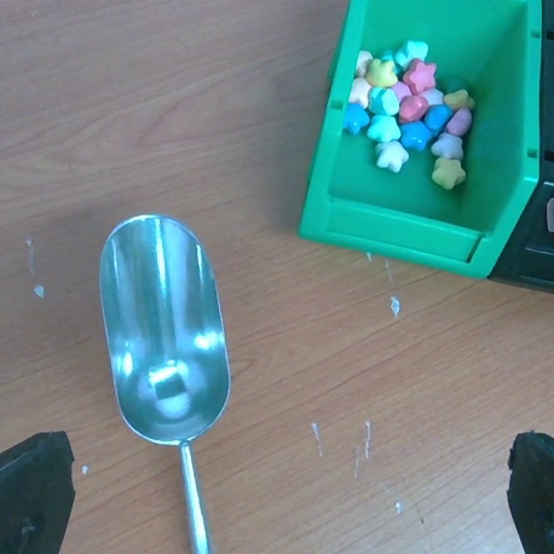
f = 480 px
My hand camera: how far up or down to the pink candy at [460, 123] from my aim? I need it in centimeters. 4.0 centimeters up
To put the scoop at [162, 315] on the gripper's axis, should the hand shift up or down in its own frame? down
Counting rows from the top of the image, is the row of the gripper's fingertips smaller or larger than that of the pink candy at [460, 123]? larger
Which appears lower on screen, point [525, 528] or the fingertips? point [525, 528]
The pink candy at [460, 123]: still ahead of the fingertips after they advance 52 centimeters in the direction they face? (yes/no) no
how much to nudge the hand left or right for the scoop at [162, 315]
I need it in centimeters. 6.6 centimeters to the left
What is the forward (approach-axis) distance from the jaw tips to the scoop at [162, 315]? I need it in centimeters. about 14.3 centimeters
